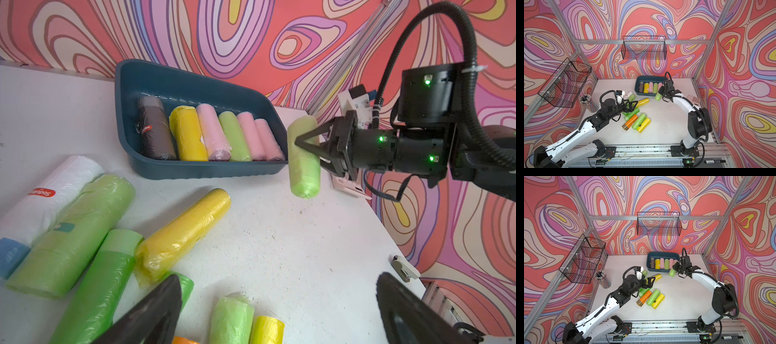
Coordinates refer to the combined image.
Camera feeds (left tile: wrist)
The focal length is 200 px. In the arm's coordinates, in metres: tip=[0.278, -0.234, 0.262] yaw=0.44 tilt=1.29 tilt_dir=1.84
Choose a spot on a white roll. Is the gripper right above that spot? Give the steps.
White roll: pixel (53, 196)
Where the gripper would land: (181, 340)
Error right in the image ≈ -0.185 m
Error up in the image ≈ 0.117 m
Image right, in the arm's axes = (cos(yaw), sin(yaw)) = (cos(0.44), sin(0.44)) = (0.905, 0.426)
Image up, in the arm's axes = (-sin(yaw), cos(yaw)) = (-0.426, 0.905)
Move = error right × image right + error up × image up = -0.185 × (0.905, 0.426) + 0.117 × (-0.426, 0.905) = (-0.217, 0.027) m
Target = tip + move = (0.278, -0.234) + (-0.217, 0.027) = (0.061, -0.207) m
Length of the move = √((-0.217)² + 0.027²) = 0.219 m
Lined up (within 0.02 m)? 0.219 ≥ 0.02, so no
